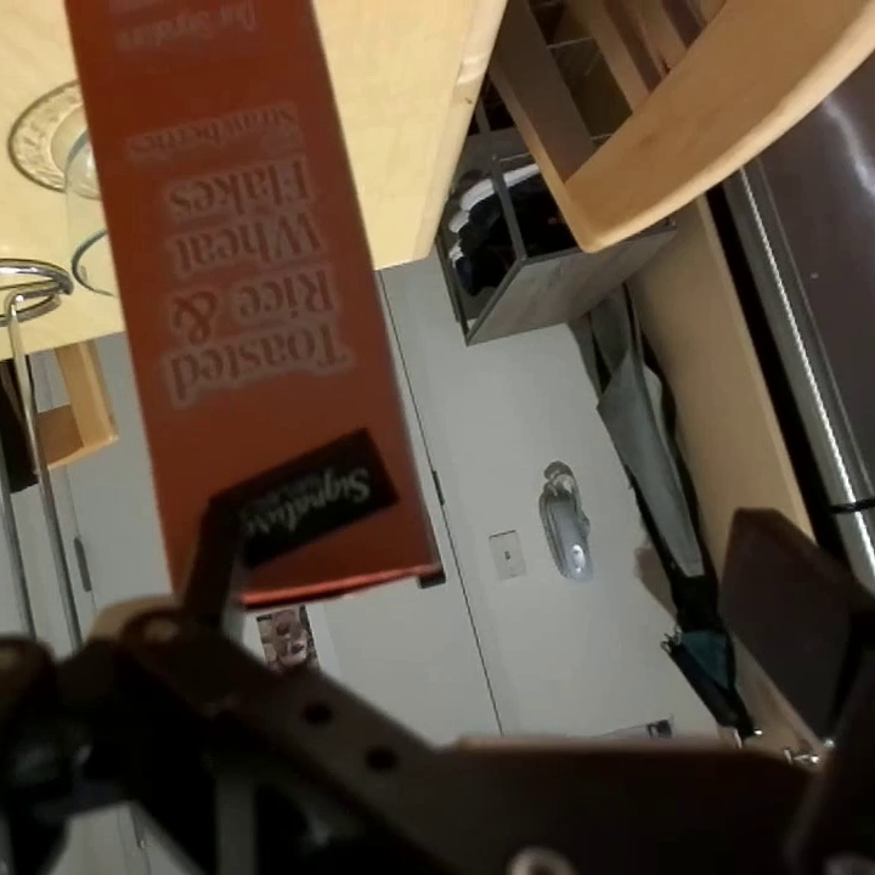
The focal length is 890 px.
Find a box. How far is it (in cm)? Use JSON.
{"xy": [266, 384], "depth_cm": 16.4}
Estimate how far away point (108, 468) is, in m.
2.301
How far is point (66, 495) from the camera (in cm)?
229.3
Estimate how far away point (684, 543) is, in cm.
195.6
